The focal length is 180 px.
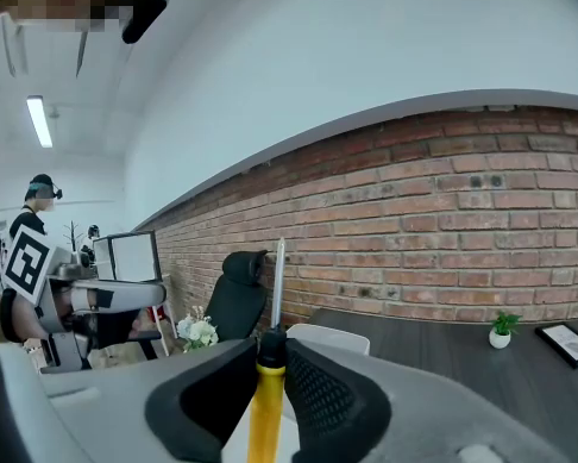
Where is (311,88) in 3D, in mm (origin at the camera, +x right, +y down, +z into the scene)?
(84, -493, 545)

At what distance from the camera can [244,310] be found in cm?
65.1

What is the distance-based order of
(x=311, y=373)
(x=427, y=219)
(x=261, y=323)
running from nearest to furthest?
(x=311, y=373)
(x=427, y=219)
(x=261, y=323)

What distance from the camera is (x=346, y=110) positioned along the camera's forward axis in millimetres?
491

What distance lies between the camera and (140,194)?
181.2 centimetres

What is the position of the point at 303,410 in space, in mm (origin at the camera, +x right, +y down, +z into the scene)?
(11, 96, 70)

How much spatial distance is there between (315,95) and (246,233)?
0.702 m

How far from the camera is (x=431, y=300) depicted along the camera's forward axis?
1.603ft

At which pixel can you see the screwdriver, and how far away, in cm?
(264, 418), 8.3 cm

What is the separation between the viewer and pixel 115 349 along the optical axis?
1162 mm

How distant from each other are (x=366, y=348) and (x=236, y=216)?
0.887 m

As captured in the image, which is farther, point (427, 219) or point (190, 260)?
point (190, 260)

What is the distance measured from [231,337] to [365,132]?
2.972 ft

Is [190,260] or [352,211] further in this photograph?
[190,260]

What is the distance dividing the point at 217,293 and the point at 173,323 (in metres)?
1.588

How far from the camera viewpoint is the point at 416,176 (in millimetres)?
513

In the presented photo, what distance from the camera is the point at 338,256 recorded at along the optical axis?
2.208ft

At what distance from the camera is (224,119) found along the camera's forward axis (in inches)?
31.82
